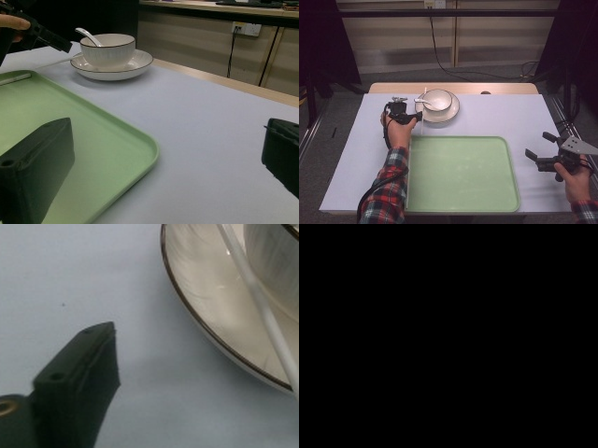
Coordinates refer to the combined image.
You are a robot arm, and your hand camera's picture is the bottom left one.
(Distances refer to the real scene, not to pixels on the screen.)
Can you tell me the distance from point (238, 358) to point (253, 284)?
3.7cm

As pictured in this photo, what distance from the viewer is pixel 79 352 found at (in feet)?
0.27

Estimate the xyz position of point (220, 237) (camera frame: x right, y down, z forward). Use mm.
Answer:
(47, -65, 193)

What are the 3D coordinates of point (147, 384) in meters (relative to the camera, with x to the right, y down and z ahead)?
(0.000, 0.023, 0.147)

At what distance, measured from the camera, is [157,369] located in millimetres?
152

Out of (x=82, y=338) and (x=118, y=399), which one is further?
(x=118, y=399)

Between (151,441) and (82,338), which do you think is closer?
(82,338)

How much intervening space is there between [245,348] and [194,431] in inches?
1.95

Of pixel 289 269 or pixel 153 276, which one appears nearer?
pixel 289 269

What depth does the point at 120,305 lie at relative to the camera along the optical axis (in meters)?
0.17

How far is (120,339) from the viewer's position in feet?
0.52

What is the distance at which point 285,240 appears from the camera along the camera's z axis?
10.5 cm

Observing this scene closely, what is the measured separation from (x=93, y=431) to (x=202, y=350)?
0.09m

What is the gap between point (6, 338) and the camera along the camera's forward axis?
0.15 m

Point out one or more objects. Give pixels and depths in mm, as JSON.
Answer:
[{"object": "stick", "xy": [252, 287], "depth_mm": 134}]

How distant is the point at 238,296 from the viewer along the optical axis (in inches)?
6.76

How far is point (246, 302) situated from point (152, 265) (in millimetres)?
63

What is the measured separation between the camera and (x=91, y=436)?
0.08 m
